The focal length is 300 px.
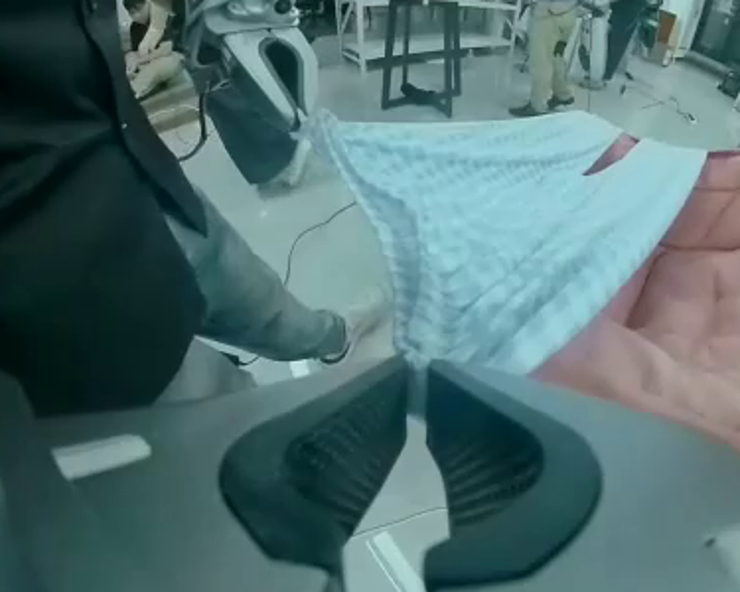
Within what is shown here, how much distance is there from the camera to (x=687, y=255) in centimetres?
39.7

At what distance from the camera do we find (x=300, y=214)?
4.348 feet

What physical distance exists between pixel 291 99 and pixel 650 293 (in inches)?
26.67

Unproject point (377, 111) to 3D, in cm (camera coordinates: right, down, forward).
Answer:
(2.0, -124.1, 176.6)

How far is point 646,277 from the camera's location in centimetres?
46.2

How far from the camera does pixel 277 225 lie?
1.30m

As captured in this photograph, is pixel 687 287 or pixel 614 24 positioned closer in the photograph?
pixel 687 287

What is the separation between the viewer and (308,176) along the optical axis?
1.46 meters

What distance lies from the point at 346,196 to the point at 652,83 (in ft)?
13.60

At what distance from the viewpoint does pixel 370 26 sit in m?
2.63

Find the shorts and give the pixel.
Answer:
(506,233)

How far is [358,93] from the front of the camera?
6.454 ft

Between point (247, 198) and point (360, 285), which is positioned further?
point (247, 198)

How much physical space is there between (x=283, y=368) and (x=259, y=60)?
885mm

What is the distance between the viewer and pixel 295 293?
1.12m

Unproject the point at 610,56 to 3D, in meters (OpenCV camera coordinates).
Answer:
(2.351, -2.247, 1.679)

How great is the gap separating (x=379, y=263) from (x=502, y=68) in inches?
107.95

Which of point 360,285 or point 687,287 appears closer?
point 687,287
